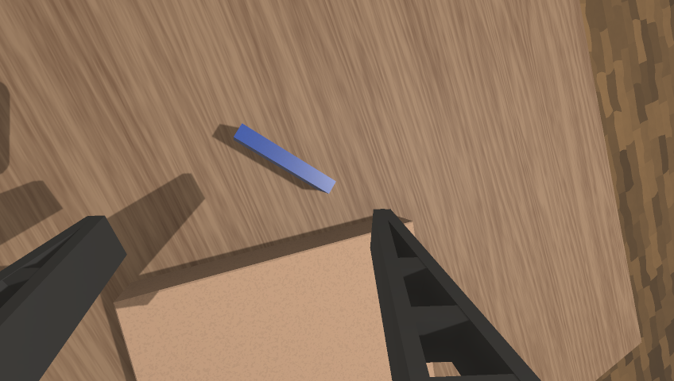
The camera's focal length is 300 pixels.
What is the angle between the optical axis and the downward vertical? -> Around 19 degrees.
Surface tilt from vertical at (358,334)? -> Around 90 degrees.
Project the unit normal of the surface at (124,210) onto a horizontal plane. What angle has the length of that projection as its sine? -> Around 0 degrees.
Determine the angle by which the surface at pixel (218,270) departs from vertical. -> Around 1 degree.
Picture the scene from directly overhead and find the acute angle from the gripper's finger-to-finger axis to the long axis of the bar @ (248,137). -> Around 32 degrees.
